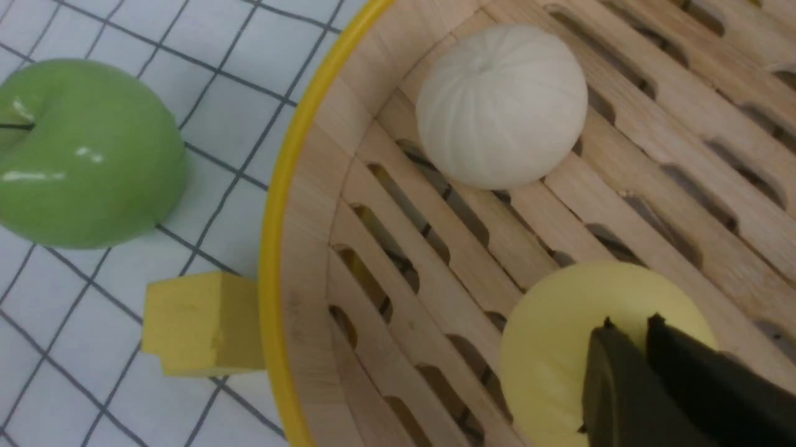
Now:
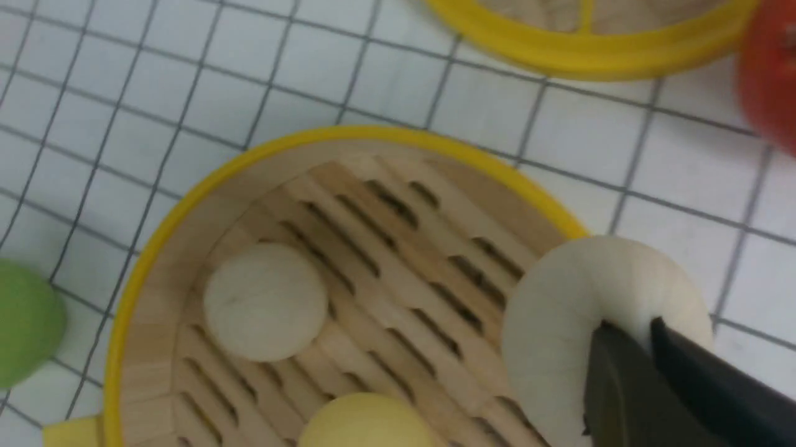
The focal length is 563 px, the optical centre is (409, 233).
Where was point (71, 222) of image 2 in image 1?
[213, 69]
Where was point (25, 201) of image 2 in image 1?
[162, 46]
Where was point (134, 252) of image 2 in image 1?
[288, 101]
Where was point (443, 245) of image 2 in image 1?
[765, 53]
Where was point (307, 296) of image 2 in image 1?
[573, 82]
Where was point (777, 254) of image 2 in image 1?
out of view
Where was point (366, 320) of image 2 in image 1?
[630, 152]
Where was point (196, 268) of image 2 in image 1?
[384, 83]
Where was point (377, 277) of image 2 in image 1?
[650, 97]
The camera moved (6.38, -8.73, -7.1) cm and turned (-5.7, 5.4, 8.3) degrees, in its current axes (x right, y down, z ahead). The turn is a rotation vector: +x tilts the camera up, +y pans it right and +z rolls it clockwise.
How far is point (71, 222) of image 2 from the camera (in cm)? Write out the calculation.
In image 1: (213, 69)
Lens distortion: small
Without the rotation = (213, 69) rotated by (5.7, -5.4, -8.3) degrees = (116, 35)
Shift in y = 35 − 222 = -187 px
Pixels from centre = 35 − 233 = -198 px
Depth = (focal length × move down − pixels from centre × move ahead) / shift = (563 × (-8.73) − (-198) × (-7.1)) / (-187) = (-4914.99 − 1405.8) / (-187) = -6320.79 / (-187) = 33.8 cm
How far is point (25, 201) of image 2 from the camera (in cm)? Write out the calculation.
In image 1: (162, 46)
Lens distortion: small
Without the rotation = (162, 46) rotated by (5.7, -5.4, -8.3) degrees = (54, 16)
Shift in y = 16 − 201 = -185 px
Pixels from centre = 16 − 233 = -217 px
Depth = (focal length × move down − pixels from centre × move ahead) / shift = (563 × (-8.73) − (-217) × (-7.1)) / (-185) = (-4914.99 − 1540.7) / (-185) = -6455.69 / (-185) = 34.9 cm
